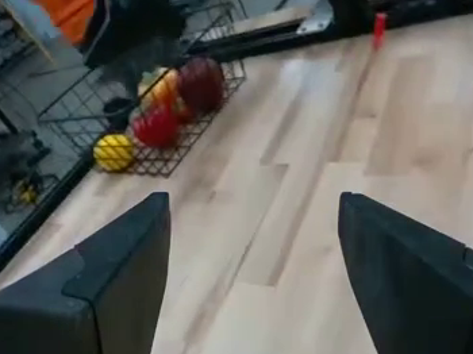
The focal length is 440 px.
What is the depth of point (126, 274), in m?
0.071
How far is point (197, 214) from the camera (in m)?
0.500
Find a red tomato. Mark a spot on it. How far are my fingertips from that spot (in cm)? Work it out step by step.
Where the fingertips would meet: pixel (256, 210), depth ≈ 11.0 cm
Red tomato: pixel (156, 123), depth ≈ 62.5 cm
Ahead = object depth − fingertip depth = 62.5 − 11.0 = 51.5 cm
Right of the fingertips ≈ -9.6 cm
Down from the fingertips ≈ -3.4 cm
Straight-line distance = √(ahead² + right² + down²) = √(51.5² + (-9.6)² + (-3.4)²) = 52.5 cm
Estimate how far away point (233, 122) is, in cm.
63.0
